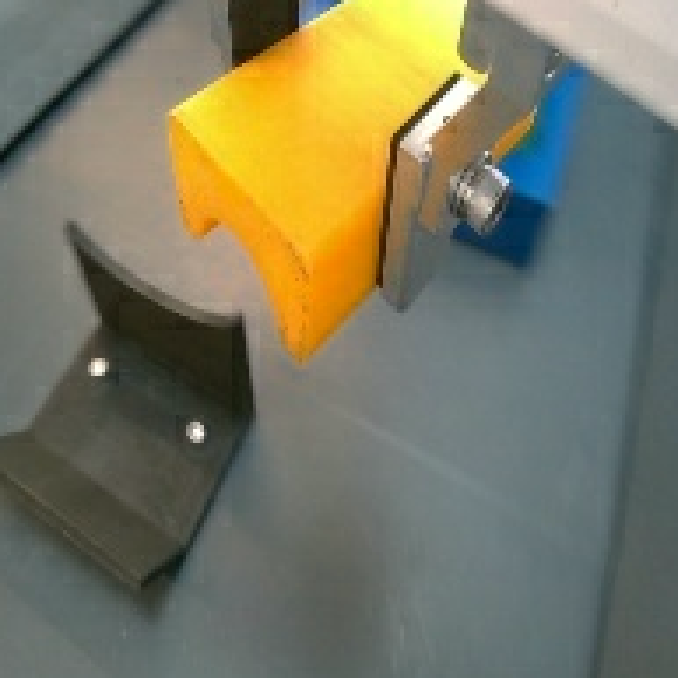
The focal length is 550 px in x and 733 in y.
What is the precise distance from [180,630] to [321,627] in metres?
0.073

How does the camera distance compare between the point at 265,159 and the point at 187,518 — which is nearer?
the point at 265,159

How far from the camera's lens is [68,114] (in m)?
0.471

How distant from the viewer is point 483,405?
351 mm

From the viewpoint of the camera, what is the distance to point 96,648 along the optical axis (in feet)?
0.916

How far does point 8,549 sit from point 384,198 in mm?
287

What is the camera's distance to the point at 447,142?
0.358 feet

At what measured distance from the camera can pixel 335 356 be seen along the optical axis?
364 mm

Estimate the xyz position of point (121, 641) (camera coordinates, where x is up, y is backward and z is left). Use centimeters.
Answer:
(-11.7, -28.1, 11.2)

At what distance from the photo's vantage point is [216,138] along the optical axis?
0.122m

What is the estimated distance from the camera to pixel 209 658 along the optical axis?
27.9 centimetres

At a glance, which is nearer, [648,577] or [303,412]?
[648,577]

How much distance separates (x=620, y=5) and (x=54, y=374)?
0.365 metres

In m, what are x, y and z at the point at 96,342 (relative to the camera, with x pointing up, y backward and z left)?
(-0.002, -0.354, 0.161)

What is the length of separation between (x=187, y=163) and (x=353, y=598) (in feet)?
0.715

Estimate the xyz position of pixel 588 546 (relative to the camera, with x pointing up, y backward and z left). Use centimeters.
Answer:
(-8.6, -31.4, -13.7)

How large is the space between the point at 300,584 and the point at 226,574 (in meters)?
0.040

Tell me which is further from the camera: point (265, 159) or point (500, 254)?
point (500, 254)

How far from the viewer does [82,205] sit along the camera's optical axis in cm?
42.1

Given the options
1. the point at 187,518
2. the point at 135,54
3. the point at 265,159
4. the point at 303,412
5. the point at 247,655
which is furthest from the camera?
the point at 135,54

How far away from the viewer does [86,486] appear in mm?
303

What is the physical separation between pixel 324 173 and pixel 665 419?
28.9 centimetres

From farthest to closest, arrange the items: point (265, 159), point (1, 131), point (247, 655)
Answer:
point (1, 131) > point (247, 655) > point (265, 159)
